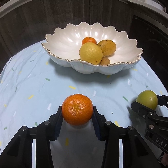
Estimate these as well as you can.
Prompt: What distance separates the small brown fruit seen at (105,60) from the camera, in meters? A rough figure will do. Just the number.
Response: 0.18

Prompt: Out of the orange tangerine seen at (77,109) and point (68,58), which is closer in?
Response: orange tangerine seen at (77,109)

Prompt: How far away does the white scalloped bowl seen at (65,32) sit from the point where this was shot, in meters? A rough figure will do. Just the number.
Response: 0.25

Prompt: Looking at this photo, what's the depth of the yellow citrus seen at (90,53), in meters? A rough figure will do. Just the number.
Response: 0.16

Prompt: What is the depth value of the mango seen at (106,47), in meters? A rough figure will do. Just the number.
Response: 0.19

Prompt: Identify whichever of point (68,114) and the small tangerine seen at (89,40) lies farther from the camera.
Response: small tangerine seen at (89,40)

